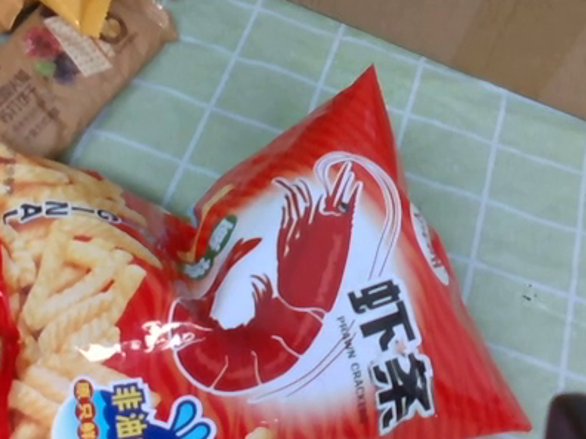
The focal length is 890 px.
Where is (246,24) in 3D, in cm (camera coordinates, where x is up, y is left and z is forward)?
(10.9, 2.6, 49.9)

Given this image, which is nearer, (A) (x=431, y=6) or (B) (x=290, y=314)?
(B) (x=290, y=314)

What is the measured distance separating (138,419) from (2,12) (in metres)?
0.236

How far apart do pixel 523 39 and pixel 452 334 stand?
0.195 metres

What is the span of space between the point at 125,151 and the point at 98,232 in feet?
0.409

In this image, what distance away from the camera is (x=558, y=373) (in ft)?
1.353

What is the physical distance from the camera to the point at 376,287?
1.103ft

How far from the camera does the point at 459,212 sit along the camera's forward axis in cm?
45.3

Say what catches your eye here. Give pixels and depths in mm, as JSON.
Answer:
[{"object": "red prawn-cracker bag", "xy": [274, 317], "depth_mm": 309}]

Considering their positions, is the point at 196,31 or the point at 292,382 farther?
the point at 196,31

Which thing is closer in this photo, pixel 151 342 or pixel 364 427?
pixel 151 342

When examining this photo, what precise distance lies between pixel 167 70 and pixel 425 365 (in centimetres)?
21.7

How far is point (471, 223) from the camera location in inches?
17.74

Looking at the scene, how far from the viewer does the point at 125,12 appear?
0.458 m

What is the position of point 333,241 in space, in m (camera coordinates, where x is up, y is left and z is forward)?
(-0.008, -0.015, 0.334)

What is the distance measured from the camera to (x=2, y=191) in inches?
12.88

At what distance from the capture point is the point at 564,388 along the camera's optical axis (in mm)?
409

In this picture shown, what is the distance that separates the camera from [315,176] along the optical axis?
348 millimetres
